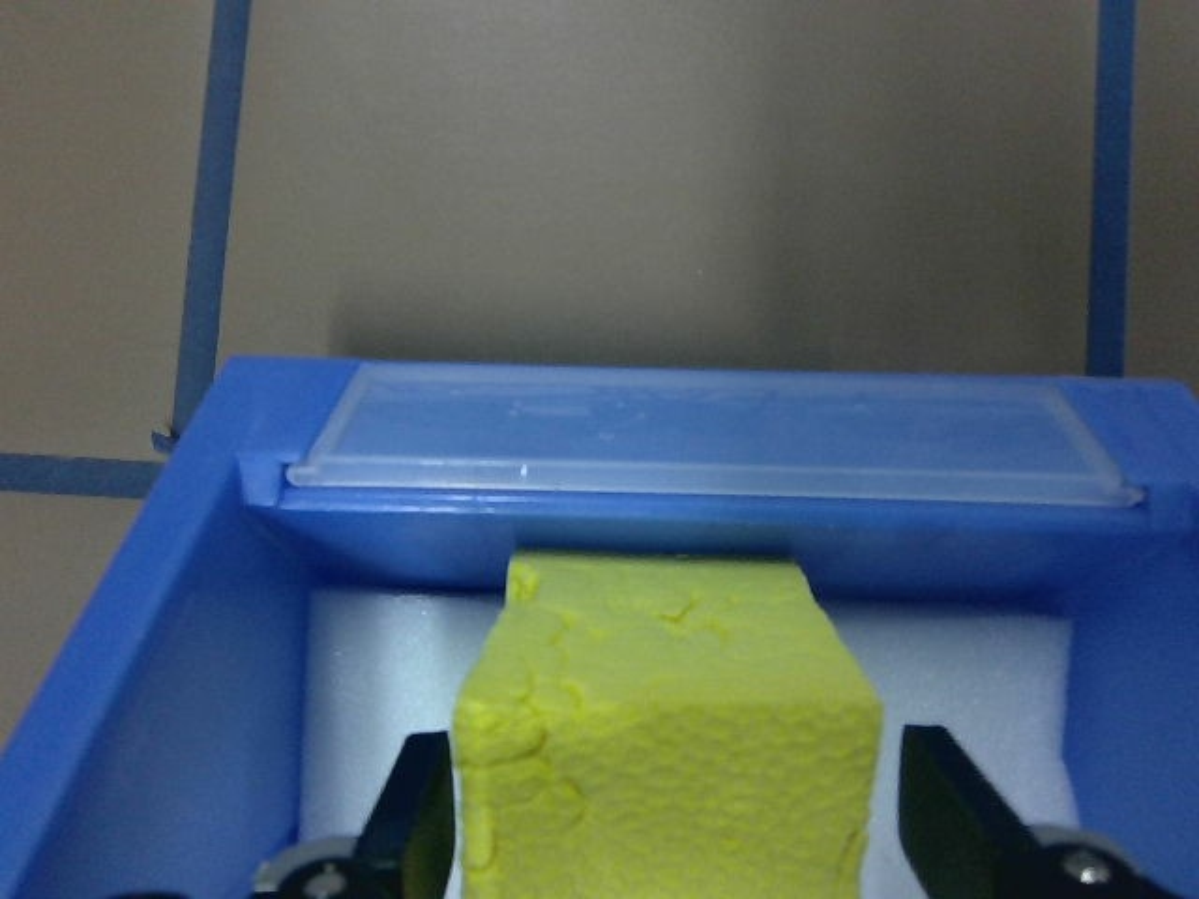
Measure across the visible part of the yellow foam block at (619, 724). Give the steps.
Real span ≈ 6.0 cm
Endpoints: (454, 724), (881, 724)
Span in pixels = 881 - 454 = 427 px
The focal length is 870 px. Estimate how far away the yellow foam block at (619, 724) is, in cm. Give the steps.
Distance = focal length · real span / span in pixels = 870 · 6.0 / 427 = 12.2 cm
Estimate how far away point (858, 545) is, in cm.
16.9
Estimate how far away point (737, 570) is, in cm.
16.5
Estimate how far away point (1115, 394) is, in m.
0.18
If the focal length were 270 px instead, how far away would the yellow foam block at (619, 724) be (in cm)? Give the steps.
Distance = focal length · real span / span in pixels = 270 · 6.0 / 427 = 3.8 cm
